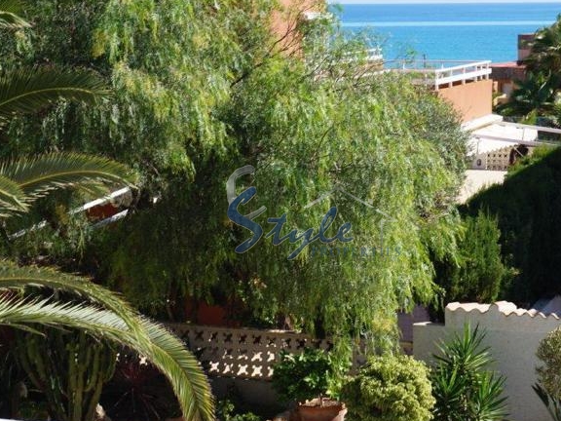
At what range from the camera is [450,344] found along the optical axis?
1091 centimetres

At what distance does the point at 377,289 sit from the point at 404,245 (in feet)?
1.94

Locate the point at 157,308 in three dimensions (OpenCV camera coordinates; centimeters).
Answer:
(-158, 126, 1250)

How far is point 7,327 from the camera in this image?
447 inches

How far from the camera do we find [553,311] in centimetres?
1450

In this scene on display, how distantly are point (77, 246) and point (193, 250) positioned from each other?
1220 millimetres

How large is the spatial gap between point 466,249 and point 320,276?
2746mm

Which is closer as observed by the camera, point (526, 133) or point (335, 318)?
point (335, 318)

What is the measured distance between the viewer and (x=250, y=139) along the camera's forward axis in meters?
10.1

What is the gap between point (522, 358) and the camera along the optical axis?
36.0 feet

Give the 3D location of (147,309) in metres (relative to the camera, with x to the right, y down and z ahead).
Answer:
(-1.66, 1.24, 12.20)

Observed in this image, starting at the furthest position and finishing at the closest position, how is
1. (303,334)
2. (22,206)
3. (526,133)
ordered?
(526,133)
(303,334)
(22,206)

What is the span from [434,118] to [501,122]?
45.9ft

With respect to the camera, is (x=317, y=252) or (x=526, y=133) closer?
(x=317, y=252)

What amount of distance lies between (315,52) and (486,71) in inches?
914

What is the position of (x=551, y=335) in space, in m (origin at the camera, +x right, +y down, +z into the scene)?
(2.72, 1.26, 9.65)

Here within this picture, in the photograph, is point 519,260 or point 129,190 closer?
point 129,190

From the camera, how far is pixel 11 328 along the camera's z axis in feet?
36.7

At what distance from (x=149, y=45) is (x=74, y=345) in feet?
10.7

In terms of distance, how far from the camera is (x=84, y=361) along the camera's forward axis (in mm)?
10280

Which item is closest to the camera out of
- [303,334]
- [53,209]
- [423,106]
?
[53,209]

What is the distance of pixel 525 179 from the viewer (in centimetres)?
1555

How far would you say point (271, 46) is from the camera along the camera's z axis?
10617 mm
